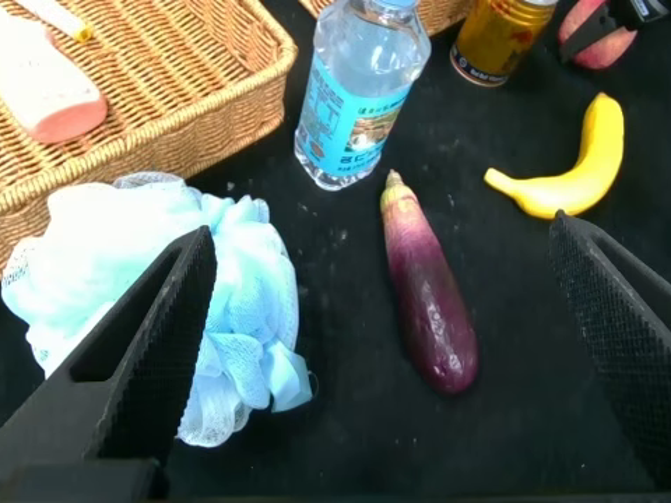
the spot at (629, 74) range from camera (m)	0.495
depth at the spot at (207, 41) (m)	0.377
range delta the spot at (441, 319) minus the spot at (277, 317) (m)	0.065
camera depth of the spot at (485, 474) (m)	0.280
